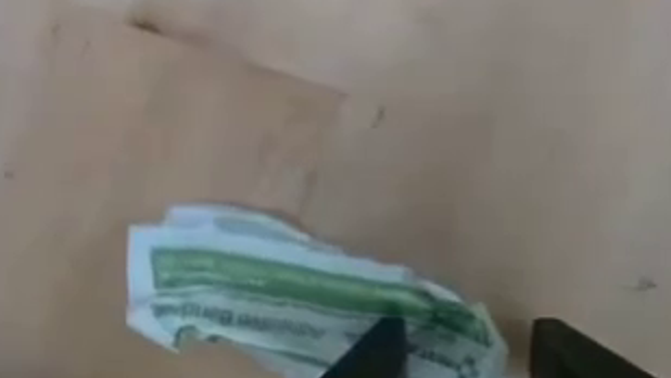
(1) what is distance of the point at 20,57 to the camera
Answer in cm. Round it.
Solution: 11cm
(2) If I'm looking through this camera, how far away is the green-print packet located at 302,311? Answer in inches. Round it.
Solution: 4in
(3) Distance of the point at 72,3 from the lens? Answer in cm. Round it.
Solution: 11cm
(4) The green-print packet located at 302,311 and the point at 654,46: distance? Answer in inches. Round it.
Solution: 3in
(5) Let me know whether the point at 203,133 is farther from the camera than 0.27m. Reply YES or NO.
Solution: NO
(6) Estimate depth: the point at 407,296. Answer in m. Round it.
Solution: 0.11m
